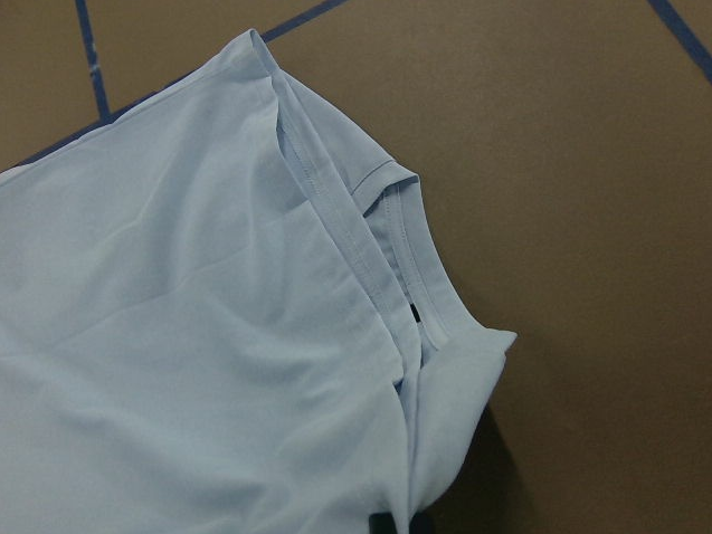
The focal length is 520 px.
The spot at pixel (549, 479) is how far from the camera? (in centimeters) Somewhere near 26.4 centimeters.
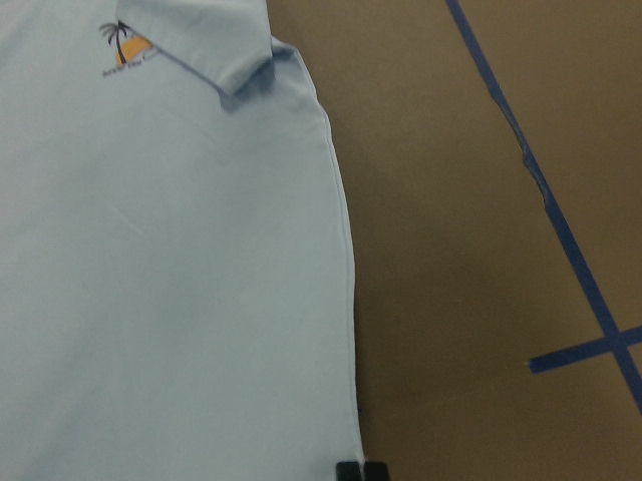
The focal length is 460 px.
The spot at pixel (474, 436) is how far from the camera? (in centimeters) Somewhere near 30.0 centimeters.
